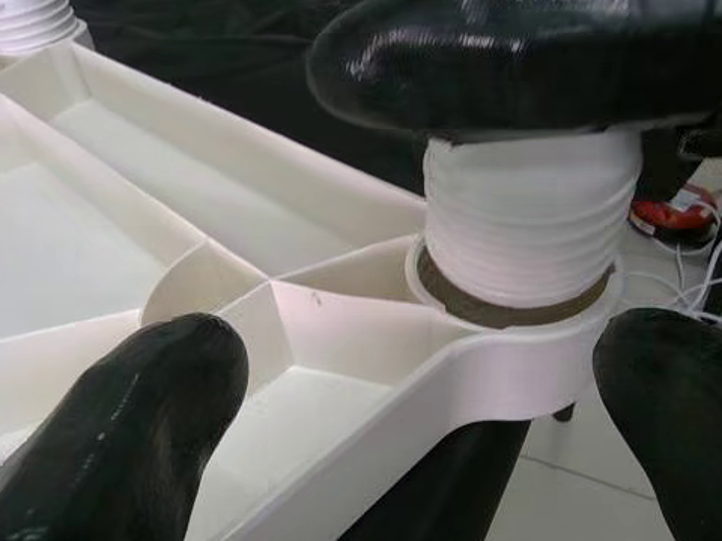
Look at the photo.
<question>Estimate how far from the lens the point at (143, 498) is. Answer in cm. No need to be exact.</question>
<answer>6 cm.</answer>
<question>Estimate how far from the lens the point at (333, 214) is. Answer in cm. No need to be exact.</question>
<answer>23 cm.</answer>
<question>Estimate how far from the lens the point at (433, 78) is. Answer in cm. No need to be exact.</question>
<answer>9 cm.</answer>
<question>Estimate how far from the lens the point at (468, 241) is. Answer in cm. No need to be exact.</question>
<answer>15 cm.</answer>
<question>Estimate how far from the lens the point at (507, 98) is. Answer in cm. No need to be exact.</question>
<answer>9 cm.</answer>
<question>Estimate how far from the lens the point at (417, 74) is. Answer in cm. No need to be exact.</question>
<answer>9 cm.</answer>
